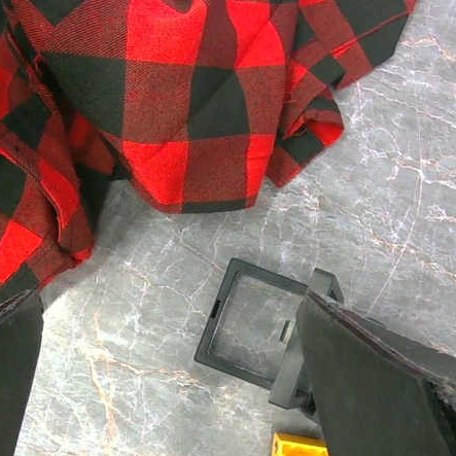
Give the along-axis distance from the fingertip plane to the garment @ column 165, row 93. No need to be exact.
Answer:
Still 0.11m.
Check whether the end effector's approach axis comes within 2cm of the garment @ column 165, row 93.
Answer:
Yes.
